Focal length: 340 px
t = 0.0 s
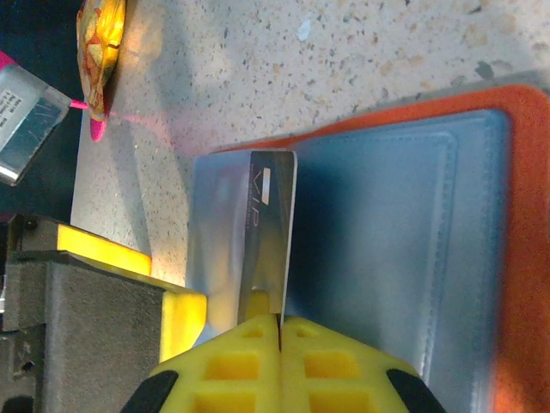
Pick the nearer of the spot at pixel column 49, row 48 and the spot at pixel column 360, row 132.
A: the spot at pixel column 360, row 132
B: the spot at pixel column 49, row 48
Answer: A
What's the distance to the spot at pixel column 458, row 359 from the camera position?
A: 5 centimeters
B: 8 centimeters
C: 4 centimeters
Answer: B
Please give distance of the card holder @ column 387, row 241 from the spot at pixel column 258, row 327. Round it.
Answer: 4 centimeters
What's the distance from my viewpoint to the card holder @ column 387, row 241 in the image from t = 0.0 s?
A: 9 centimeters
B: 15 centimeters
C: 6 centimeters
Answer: A
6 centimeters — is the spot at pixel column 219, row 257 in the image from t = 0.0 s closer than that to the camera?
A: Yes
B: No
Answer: B
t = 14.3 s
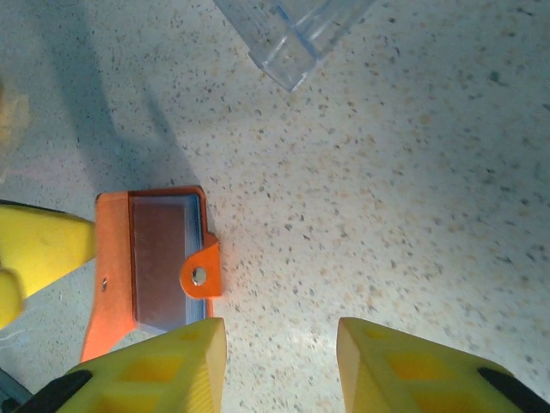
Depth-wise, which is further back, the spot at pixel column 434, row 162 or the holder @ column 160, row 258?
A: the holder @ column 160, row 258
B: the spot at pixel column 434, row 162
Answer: A
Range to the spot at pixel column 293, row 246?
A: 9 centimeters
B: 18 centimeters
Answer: B
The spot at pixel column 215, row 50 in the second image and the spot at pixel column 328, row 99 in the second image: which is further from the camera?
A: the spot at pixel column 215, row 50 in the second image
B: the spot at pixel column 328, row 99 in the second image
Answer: A
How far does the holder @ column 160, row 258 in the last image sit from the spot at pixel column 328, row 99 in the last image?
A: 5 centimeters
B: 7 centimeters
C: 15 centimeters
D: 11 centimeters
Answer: C
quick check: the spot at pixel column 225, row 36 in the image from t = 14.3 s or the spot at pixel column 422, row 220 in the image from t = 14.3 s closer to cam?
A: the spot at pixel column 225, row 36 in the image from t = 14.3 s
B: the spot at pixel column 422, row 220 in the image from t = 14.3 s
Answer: B
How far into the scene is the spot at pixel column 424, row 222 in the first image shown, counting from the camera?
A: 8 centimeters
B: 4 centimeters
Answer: A
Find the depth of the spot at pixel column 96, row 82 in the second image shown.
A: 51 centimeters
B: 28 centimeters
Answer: B
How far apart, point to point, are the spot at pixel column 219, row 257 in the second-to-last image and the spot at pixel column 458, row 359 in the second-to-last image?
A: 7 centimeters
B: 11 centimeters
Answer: B
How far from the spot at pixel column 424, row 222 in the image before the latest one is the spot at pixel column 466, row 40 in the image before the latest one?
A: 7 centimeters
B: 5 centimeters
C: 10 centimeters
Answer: B
